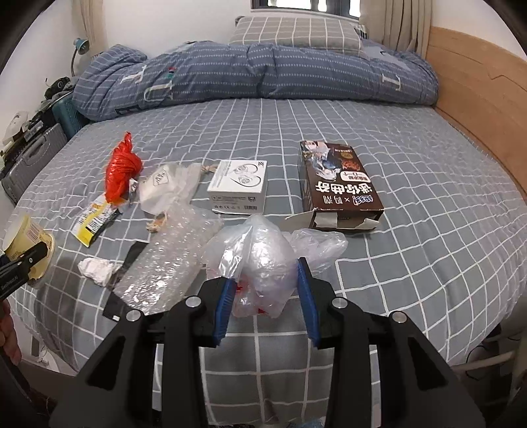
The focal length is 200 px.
* **crumpled tissue in frame:** true
* **grey checked bed sheet (x, y):** (412, 230)
* **bubble wrap roll (x, y):** (165, 263)
* **pixel of the yellow wrapper:** (94, 222)
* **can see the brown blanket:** false
